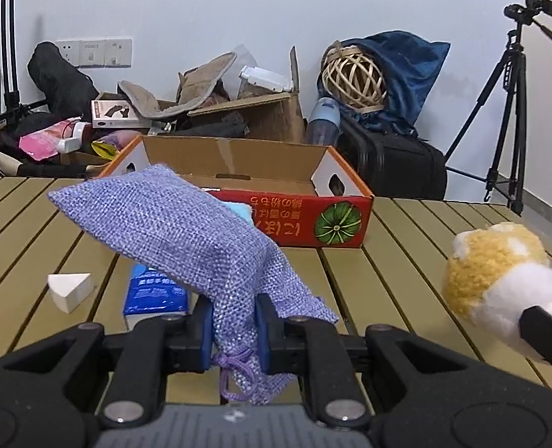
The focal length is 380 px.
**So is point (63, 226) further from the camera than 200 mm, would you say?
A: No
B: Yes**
B: Yes

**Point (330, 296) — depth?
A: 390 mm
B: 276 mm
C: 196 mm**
A: 390 mm

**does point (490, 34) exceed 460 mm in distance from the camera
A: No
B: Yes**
B: Yes

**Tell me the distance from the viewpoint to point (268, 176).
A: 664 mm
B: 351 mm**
A: 664 mm

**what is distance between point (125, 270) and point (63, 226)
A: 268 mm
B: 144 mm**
B: 144 mm

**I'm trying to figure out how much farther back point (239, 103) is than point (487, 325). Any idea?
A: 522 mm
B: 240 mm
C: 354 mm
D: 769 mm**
A: 522 mm

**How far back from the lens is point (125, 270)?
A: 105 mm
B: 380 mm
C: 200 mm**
B: 380 mm

